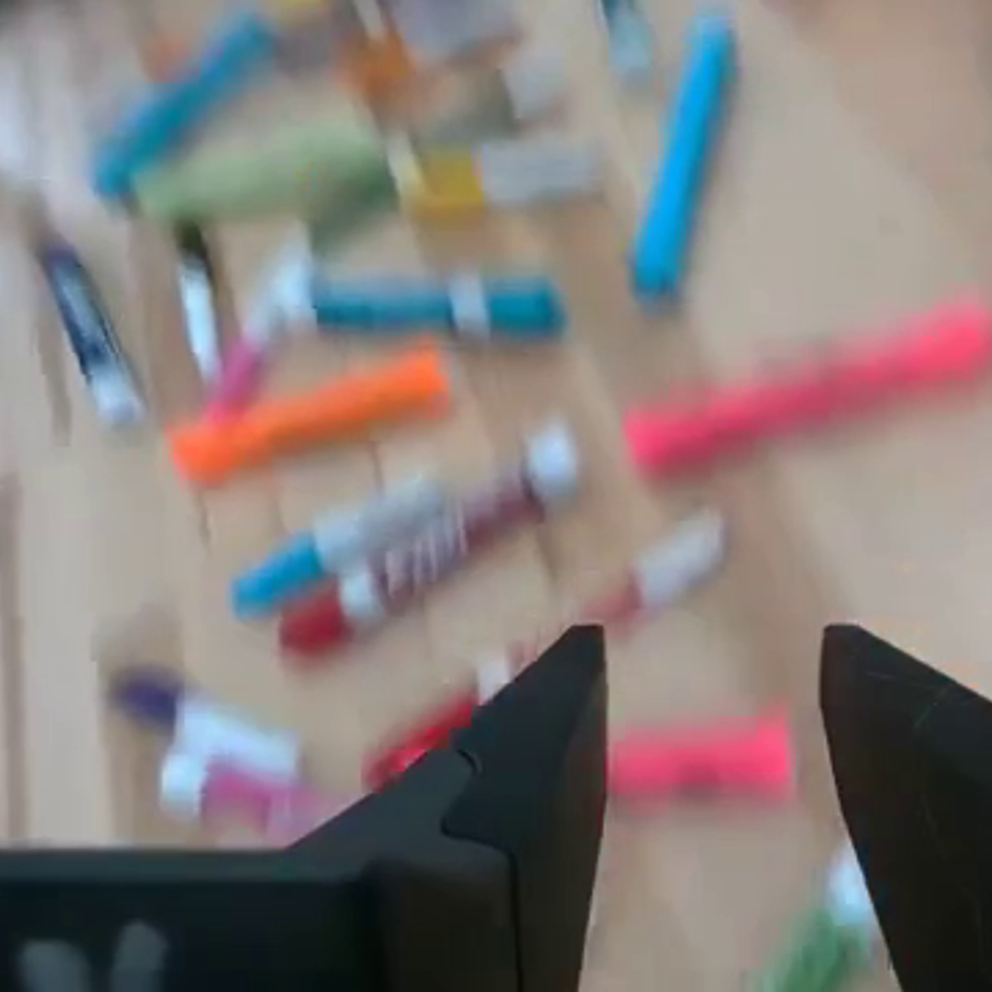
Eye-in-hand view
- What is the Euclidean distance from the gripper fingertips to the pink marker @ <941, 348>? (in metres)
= 0.195
